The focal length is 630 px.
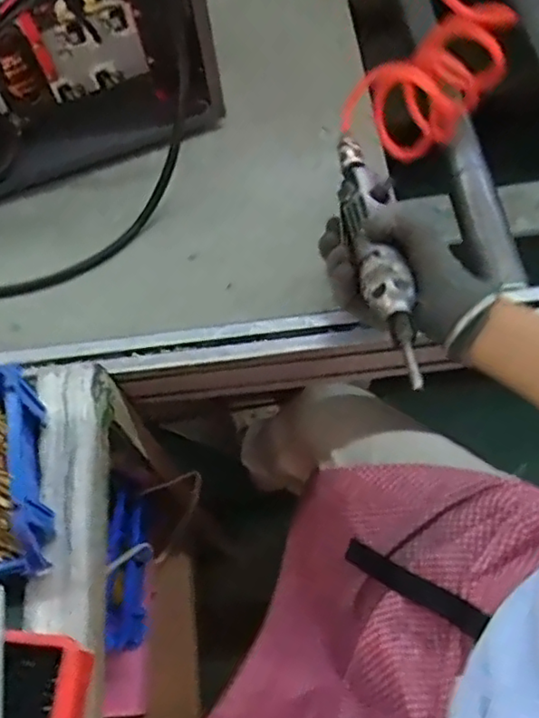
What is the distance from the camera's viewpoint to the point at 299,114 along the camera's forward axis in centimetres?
85.1

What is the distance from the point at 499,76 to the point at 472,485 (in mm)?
427

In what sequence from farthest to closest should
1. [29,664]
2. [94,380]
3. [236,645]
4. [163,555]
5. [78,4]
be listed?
[236,645]
[163,555]
[78,4]
[94,380]
[29,664]

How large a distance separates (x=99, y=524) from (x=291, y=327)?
0.26m

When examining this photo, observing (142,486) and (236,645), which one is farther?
(236,645)

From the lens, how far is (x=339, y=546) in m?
0.84

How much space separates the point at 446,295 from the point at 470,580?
0.25m

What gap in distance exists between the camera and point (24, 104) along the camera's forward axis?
73.8 centimetres

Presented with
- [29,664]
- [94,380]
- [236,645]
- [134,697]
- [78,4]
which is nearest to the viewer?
[29,664]

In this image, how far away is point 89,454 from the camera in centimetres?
54.8

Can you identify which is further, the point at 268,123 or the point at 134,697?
the point at 268,123

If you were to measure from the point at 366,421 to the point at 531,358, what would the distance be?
0.32 meters

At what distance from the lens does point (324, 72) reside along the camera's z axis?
0.83 metres

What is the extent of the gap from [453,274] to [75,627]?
1.326 ft

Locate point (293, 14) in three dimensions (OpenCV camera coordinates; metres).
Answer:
(0.032, -0.448, 0.846)

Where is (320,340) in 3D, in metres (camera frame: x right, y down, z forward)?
(0.049, -0.017, 0.608)

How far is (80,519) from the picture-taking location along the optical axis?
0.51 metres

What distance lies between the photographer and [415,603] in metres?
0.58

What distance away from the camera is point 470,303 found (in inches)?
20.16

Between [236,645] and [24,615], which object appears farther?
[236,645]

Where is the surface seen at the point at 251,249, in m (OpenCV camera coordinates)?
(-0.019, -0.113, 0.664)

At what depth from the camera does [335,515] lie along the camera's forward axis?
0.90 metres

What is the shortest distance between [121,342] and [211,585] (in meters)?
0.67
